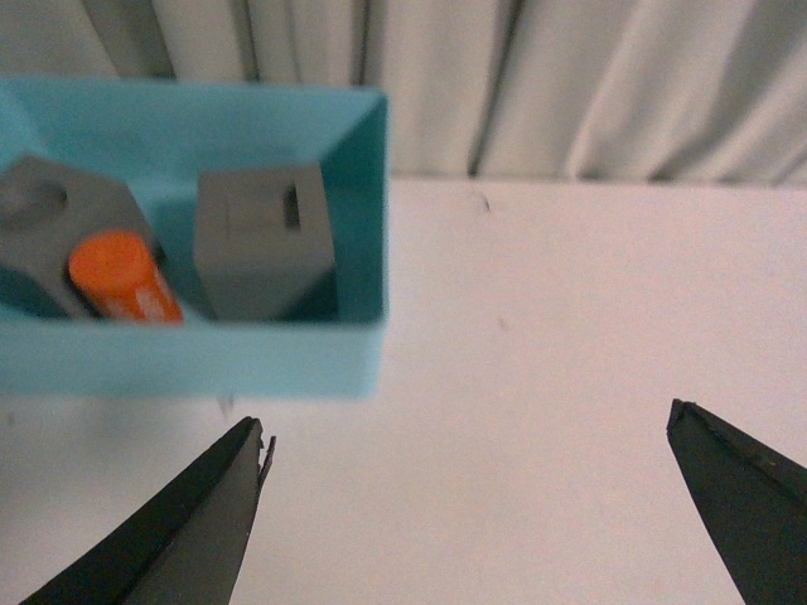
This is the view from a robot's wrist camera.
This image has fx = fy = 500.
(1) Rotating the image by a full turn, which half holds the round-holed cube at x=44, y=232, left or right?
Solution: left
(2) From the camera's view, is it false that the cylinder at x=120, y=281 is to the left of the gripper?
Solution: no
